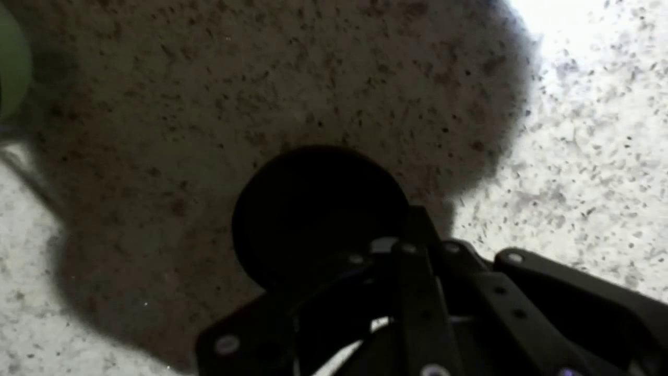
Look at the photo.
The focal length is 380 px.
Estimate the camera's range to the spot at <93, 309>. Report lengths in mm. 233 mm, roughly.
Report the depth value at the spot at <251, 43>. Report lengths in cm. Approximately 17.2 cm.
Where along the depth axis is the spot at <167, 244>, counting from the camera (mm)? Roughly 213 mm.
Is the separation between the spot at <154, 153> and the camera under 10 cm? Nope
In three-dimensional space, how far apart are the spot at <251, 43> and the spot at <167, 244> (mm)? Just about 119 mm.
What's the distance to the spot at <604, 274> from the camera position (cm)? The spot at <604, 274> sits about 20.7 cm away.
